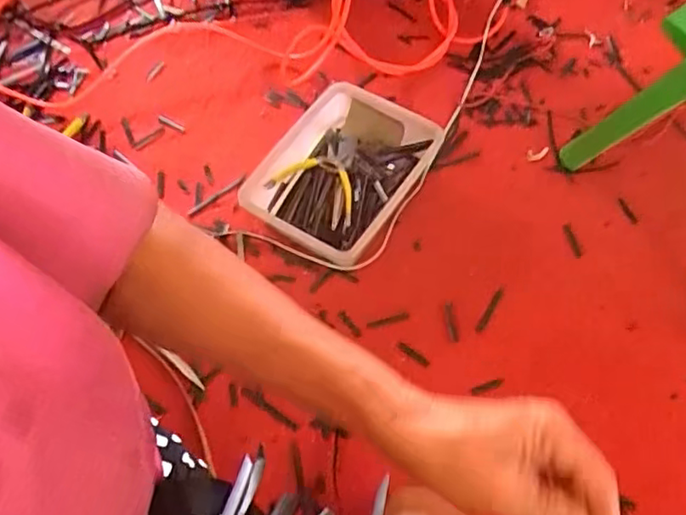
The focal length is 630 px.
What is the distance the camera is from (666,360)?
2.700 ft

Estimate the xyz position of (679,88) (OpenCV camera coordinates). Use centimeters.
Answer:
(39.6, -19.8, 73.5)

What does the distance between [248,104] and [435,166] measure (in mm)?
356

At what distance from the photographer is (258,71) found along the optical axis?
1123mm

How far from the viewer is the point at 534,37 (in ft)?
3.696

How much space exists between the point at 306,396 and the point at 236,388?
0.525 metres

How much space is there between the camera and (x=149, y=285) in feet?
1.203

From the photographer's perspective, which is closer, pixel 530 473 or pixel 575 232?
pixel 530 473

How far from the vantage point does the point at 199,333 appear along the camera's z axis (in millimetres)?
368

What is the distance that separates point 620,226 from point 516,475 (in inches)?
28.97

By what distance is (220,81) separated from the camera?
46.23 inches

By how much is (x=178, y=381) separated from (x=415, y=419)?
631 millimetres

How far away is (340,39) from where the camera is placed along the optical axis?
111.8cm

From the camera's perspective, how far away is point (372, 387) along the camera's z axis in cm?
32.7

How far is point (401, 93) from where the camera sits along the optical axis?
3.799 feet

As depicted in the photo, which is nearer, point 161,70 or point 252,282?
point 252,282

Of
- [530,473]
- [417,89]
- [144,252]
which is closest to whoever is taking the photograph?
[530,473]

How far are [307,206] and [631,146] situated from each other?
52.6 centimetres

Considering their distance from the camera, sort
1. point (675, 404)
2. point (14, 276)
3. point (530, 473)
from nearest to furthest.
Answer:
point (14, 276)
point (530, 473)
point (675, 404)

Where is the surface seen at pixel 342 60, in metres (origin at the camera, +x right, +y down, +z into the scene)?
(-0.001, -0.362, 1.163)

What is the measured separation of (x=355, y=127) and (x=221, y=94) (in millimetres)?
257

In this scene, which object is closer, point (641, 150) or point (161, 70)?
point (641, 150)

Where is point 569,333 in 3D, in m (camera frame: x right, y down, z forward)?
(0.323, 0.109, 0.897)
